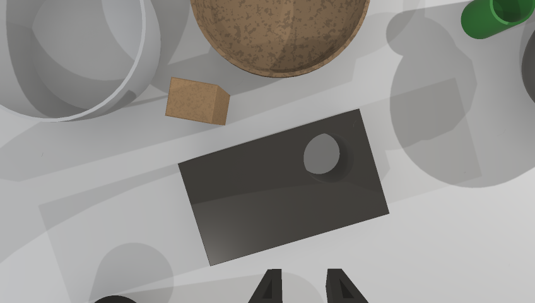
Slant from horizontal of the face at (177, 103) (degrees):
0
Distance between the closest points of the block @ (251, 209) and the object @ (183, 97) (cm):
2
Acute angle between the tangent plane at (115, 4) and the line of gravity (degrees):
90
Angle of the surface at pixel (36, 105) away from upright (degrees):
9
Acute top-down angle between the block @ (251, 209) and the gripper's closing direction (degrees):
16
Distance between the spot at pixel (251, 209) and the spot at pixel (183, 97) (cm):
9
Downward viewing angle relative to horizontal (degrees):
87
